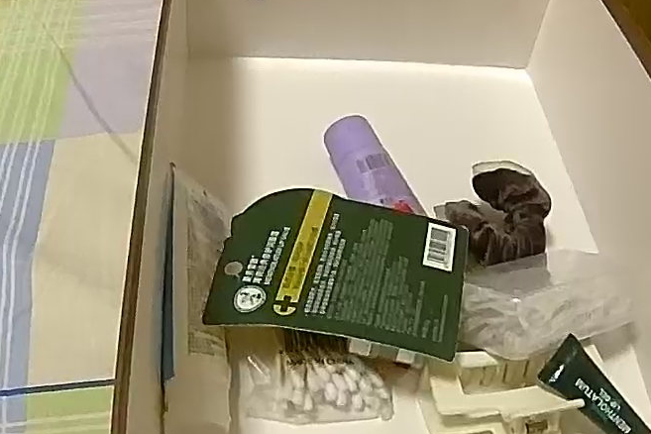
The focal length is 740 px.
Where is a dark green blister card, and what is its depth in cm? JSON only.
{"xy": [308, 261], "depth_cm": 33.1}
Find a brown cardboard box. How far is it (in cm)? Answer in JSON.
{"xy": [474, 41], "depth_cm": 47.4}
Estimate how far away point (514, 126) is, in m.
0.461
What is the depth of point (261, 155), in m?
0.424
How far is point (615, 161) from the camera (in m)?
0.380
